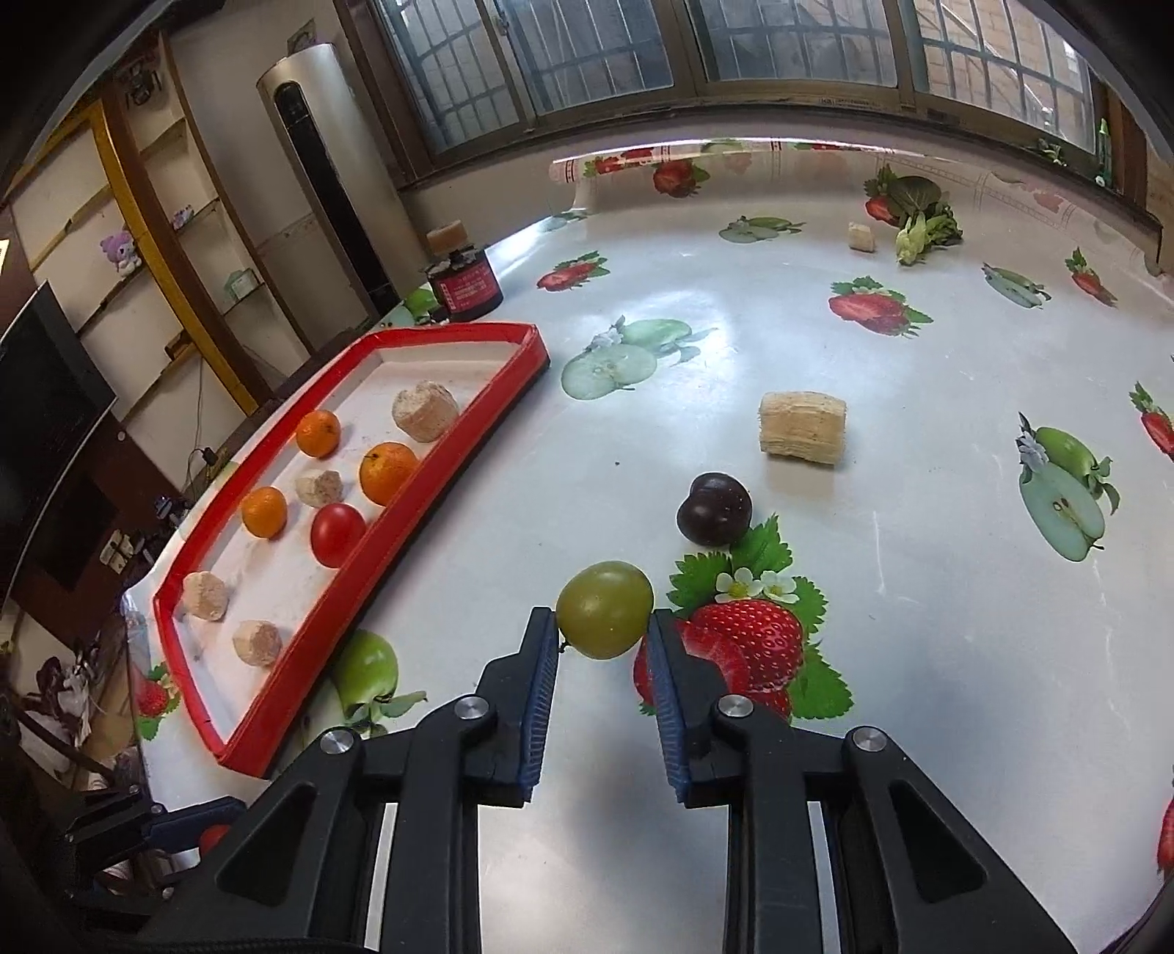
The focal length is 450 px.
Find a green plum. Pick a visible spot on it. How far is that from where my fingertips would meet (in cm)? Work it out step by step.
Where the fingertips would meet: at (602, 630), depth ~ 12.9 cm
Green plum: at (604, 618), depth ~ 11.4 cm
Forward = object depth - fingertip depth = 11.4 - 12.9 = -1.5 cm
Right of the fingertips ~ 0.0 cm
Down from the fingertips ~ -0.7 cm
Total distance = sqrt(forward**2 + right**2 + down**2) = sqrt((-1.5)**2 + 0.0**2 + (-0.7)**2) = 1.7 cm
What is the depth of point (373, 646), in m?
0.178
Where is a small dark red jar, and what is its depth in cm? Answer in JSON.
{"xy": [467, 288], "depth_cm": 35.2}
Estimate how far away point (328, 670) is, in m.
0.175
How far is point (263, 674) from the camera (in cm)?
18.0
